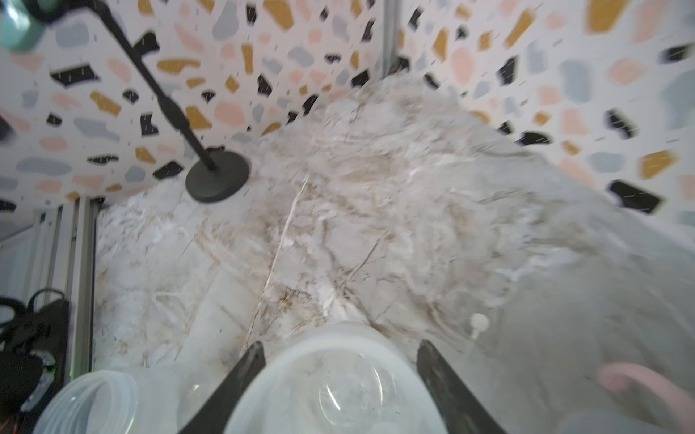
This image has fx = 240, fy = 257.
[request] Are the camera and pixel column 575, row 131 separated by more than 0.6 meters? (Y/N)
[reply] N
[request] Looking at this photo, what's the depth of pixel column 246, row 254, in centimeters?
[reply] 36.6 centimeters
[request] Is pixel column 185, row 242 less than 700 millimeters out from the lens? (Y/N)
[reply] Y
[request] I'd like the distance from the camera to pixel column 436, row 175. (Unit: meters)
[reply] 0.410 meters
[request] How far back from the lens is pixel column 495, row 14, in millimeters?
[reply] 391 millimeters
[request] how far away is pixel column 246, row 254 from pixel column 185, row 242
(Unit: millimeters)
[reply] 112 millimeters
